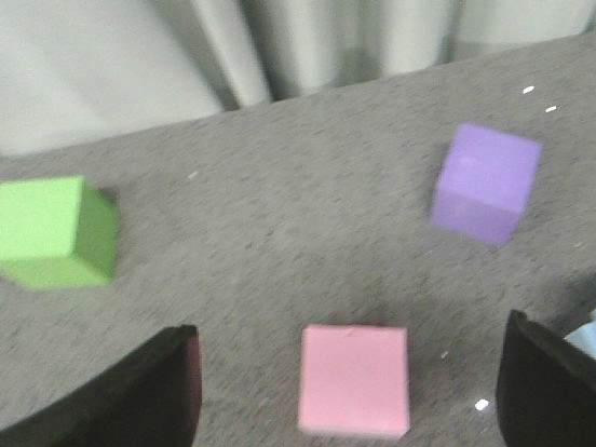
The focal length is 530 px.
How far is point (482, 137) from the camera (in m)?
0.38
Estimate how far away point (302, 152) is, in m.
0.45
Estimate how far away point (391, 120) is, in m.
0.46
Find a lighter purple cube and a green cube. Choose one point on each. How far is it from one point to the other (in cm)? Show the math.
Lighter purple cube: pixel (490, 166), depth ≈ 37.0 cm
Green cube: pixel (58, 226), depth ≈ 36.0 cm
Difference across the image ≈ 29.8 cm
Depth difference = 37.0 - 36.0 = 1.0 cm
Total distance = √(difference across the image² + depth difference²) = √(29.8² + 1.0²) = 29.8 cm
